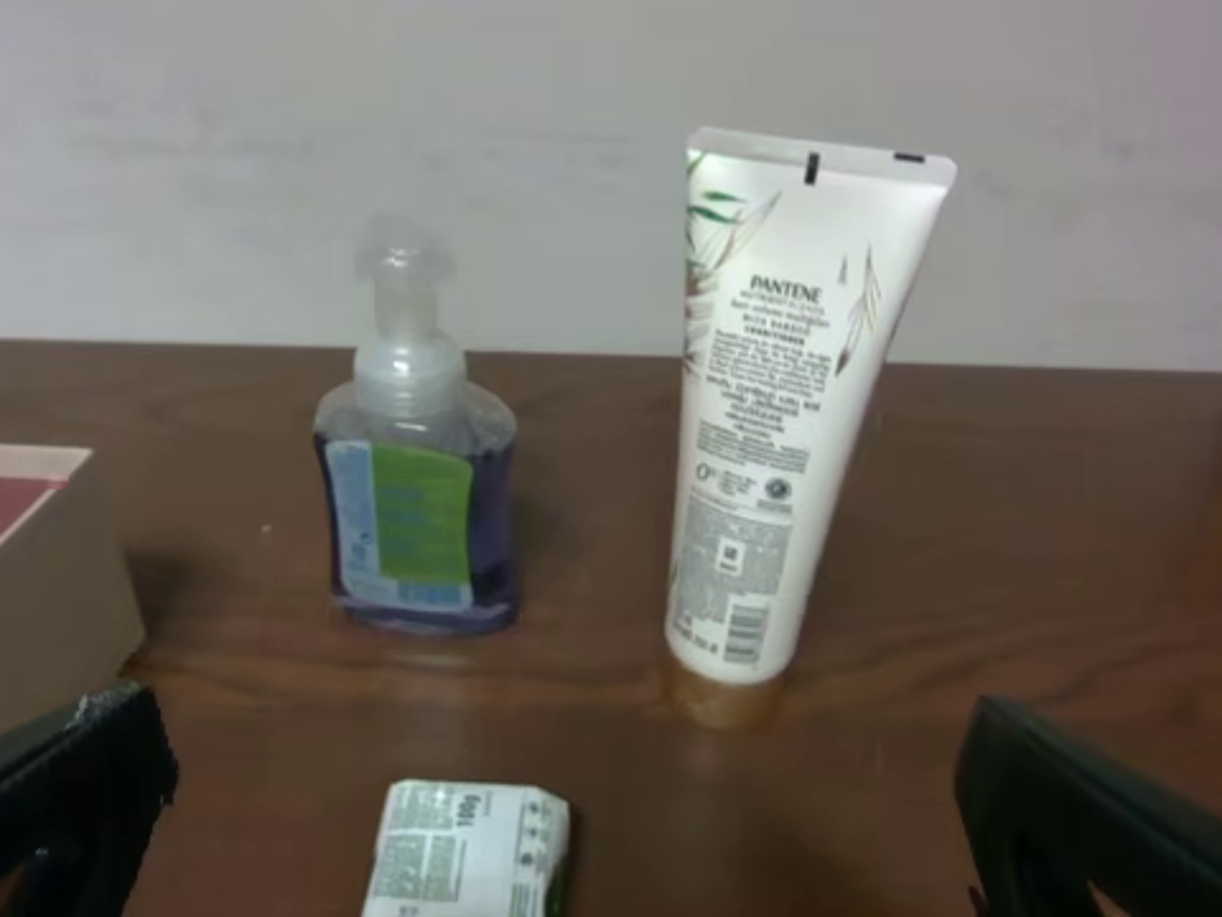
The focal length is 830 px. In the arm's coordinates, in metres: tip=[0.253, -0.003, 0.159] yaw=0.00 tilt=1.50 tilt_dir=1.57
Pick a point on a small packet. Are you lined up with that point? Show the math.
Small packet: pixel (474, 849)
Where the gripper would land if it went straight down: below the image
Offset right in the image ≈ -0.024 m
Offset up in the image ≈ 0.088 m
Image right, in the arm's axes = (cos(yaw), sin(yaw)) = (cos(0.00), sin(0.00)) = (1.000, 0.000)
Image up, in the arm's axes = (-sin(yaw), cos(yaw)) = (0.000, 1.000)
Move = offset right × image right + offset up × image up = -0.024 × (1.000, 0.000) + 0.088 × (0.000, 1.000) = (-0.024, 0.088) m
Goal = tip + move = (0.253, -0.003) + (-0.024, 0.088) = (0.229, 0.085) m
Length of the move = √((-0.024)² + 0.088²) = 0.091 m
Lined up (within 0.02 m)? 0.091 ≥ 0.02, so no
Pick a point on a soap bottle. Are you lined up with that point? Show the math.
Soap bottle: pixel (418, 485)
Where the gripper would land if it went straight down: below the image
Offset right in the image ≈ -0.052 m
Offset up in the image ≈ 0.201 m
Image right, in the arm's axes = (cos(yaw), sin(yaw)) = (cos(0.00), sin(0.00)) = (1.000, 0.000)
Image up, in the arm's axes = (-sin(yaw), cos(yaw)) = (0.000, 1.000)
Move = offset right × image right + offset up × image up = -0.052 × (1.000, 0.000) + 0.201 × (0.000, 1.000) = (-0.052, 0.201) m
Goal = tip + move = (0.253, -0.003) + (-0.052, 0.201) = (0.201, 0.198) m
Length of the move = √((-0.052)² + 0.201²) = 0.208 m
Lined up (within 0.02 m)? 0.208 ≥ 0.02, so no
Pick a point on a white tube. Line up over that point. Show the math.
White tube: pixel (793, 411)
Where the gripper would land if it went straight down: below the image
Offset right in the image ≈ 0.073 m
Offset up in the image ≈ 0.161 m
Image right, in the arm's axes = (cos(yaw), sin(yaw)) = (cos(0.00), sin(0.00)) = (1.000, 0.000)
Image up, in the arm's axes = (-sin(yaw), cos(yaw)) = (0.000, 1.000)
Move = offset right × image right + offset up × image up = 0.073 × (1.000, 0.000) + 0.161 × (0.000, 1.000) = (0.073, 0.161) m
Goal = tip + move = (0.253, -0.003) + (0.073, 0.161) = (0.326, 0.158) m
Length of the move = √(0.073² + 0.161²) = 0.177 m
Already lined up (within 0.02 m)? 0.177 ≥ 0.02, so no
